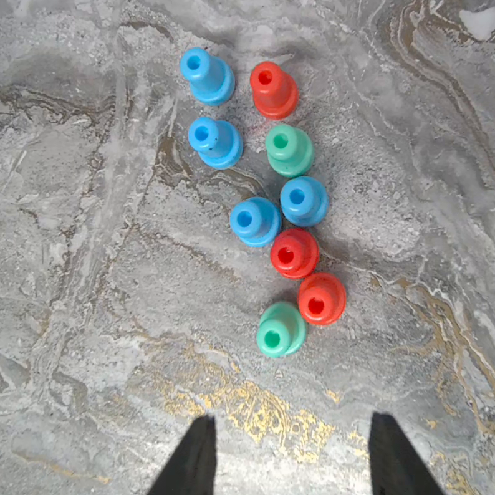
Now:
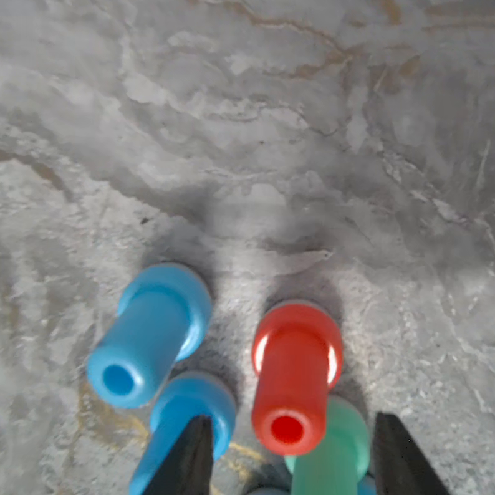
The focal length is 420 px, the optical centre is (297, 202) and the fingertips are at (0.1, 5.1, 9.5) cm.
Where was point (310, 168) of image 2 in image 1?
[284, 16]
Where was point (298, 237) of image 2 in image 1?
[278, 49]
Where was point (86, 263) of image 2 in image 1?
[174, 73]
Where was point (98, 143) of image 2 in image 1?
[189, 14]
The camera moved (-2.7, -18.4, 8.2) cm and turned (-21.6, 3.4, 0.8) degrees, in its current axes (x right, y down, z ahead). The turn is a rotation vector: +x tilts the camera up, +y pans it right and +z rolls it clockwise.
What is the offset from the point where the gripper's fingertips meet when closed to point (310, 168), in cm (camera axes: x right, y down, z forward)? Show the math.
Match in image 1: (284, 16)
Lens distortion: small, but non-square pixels can throw off triangulation
Depth ≈ 11.7 cm
Right of the camera = (x − centre x) × depth / focal length = (310 − 297) × 11.7 / 420 = 0.4 cm
Down from the camera = (y − centre y) × depth / focal length = (168 − 202) × 11.7 / 420 = -0.9 cm
Offset = (right, down, depth) − fingertips = (0.4, -0.9, 11.7) − (0.1, 5.1, 9.5) = (0.3, -6.0, 2.2) cm
Between the fingers? no
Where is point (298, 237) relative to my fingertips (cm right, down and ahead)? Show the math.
Match in image 1: (278, 49)
Lens distortion: small
Corrected for the turn = (278, 49) rotated by (21.6, -3.4, -0.8) degrees = (240, -172)
Disparity in y = -172 − 237 = -409 px
Pixels from centre = -172 − 202 = -374 px
Depth = (focal length × move down − pixels from centre × move ahead) / disparity = (420 × (-18.4) − (-374) × 8.2) / (-409) = (-7728 − (-3066.8)) / (-409) = -4661.2 / (-409) = 11.4 cm
Right of the camera = (x − centre x) × depth / focal length = (298 − 297) × 11.4 / 420 = 0.0 cm
Down from the camera = (y − centre y) × depth / focal length = (237 − 202) × 11.4 / 420 = 0.9 cm
Offset = (right, down, depth) − fingertips = (0.0, 0.9, 11.4) − (0.1, 5.1, 9.5) = (-0.1, -4.2, 1.9) cm
Between the fingers? no
